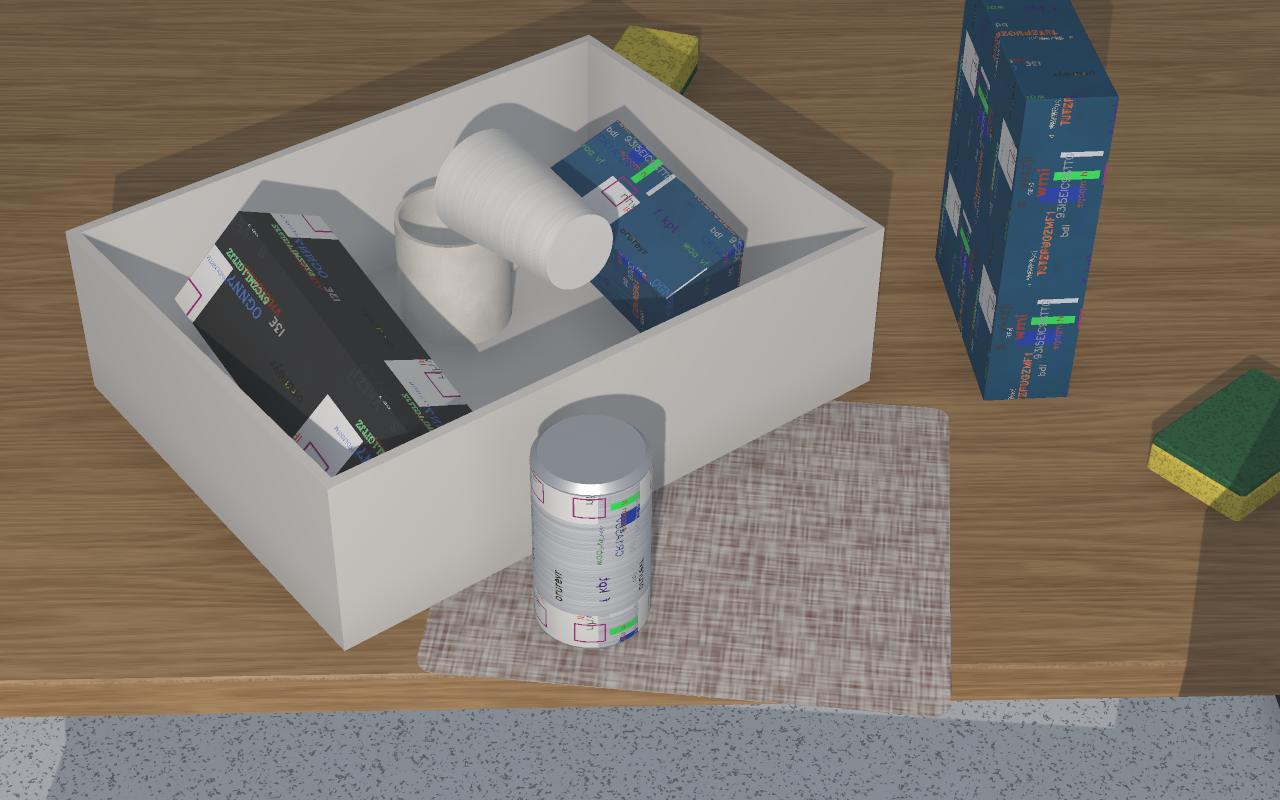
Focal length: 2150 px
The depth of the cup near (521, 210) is 4 feet.
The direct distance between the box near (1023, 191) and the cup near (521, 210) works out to 1 foot.
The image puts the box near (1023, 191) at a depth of 4 feet.
